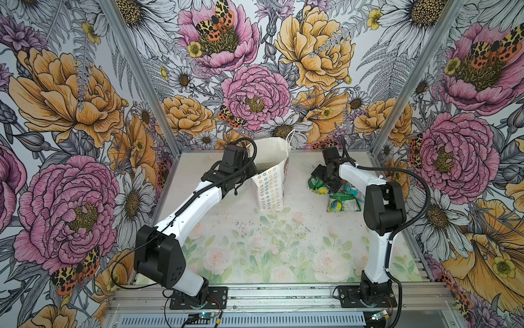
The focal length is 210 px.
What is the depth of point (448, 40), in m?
0.773
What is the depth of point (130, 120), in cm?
85.7
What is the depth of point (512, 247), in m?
0.575
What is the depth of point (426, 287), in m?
0.794
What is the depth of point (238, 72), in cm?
92.1
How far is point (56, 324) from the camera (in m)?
0.556
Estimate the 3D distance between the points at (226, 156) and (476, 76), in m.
0.845
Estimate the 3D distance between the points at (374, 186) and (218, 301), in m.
0.656
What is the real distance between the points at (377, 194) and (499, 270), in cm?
44.8
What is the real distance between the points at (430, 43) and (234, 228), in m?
1.099
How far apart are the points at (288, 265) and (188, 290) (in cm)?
39.0
